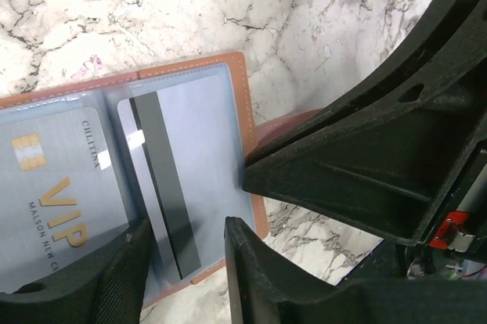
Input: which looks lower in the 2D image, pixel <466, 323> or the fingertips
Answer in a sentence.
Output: Pixel <466, 323> is lower in the 2D image.
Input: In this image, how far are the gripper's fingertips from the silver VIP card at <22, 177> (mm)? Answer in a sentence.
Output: The gap from the gripper tips to the silver VIP card at <22, 177> is around 68 mm.
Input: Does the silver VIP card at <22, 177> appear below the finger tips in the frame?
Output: No.
